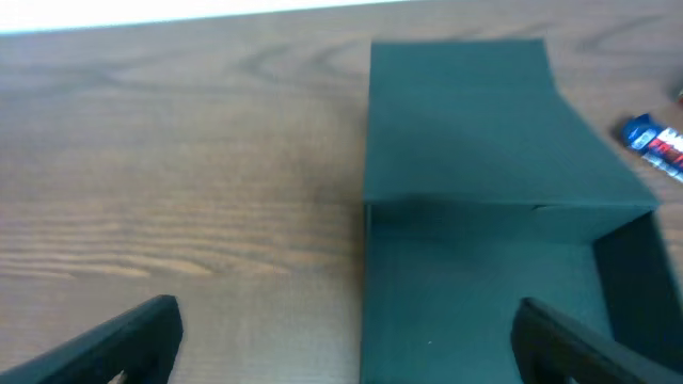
Looking at pixel [591, 104] and pixel [438, 186], the camera sits closer to pixel [438, 186].
A string stretched from pixel [63, 314] to pixel [207, 250] would measure 14 cm.
The distance from pixel [278, 98] to pixel [408, 300] is 26 cm.
